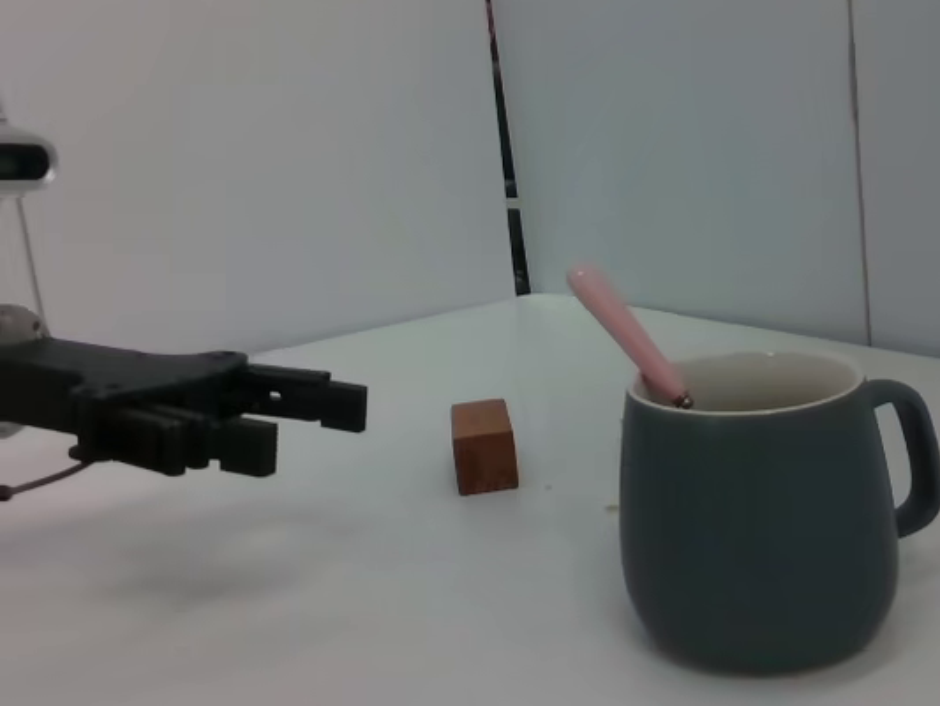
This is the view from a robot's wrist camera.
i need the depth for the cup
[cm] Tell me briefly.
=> Depth: 34.3cm.
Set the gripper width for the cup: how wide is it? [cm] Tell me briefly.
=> Looks like 12.1cm.
